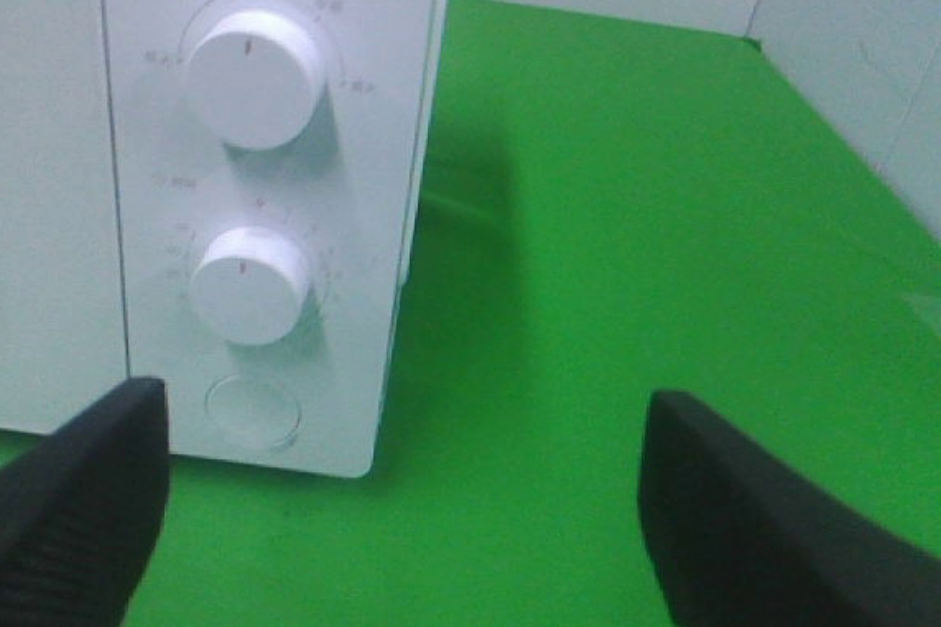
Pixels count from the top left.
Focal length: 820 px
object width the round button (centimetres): 4
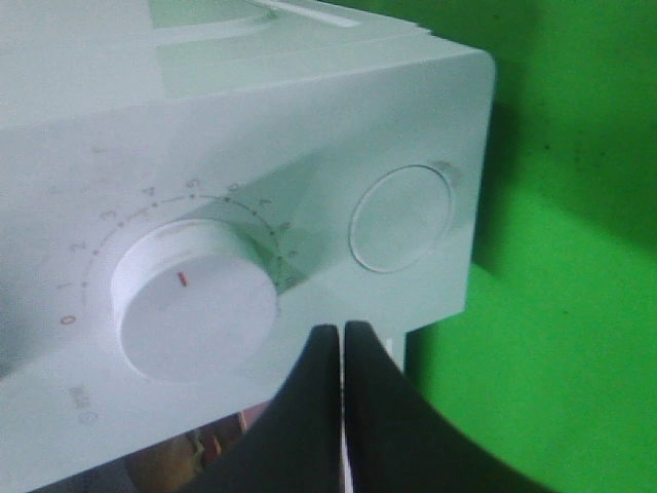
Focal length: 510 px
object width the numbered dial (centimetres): 3
